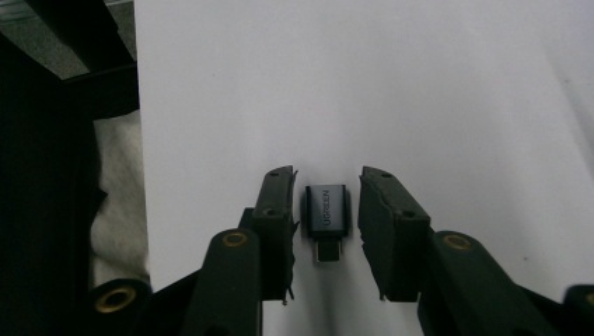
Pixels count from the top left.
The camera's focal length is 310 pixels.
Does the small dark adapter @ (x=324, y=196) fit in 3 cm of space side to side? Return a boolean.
true
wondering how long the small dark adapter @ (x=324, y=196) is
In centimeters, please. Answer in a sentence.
Tip to tip, the small dark adapter @ (x=324, y=196) measures about 3 cm.
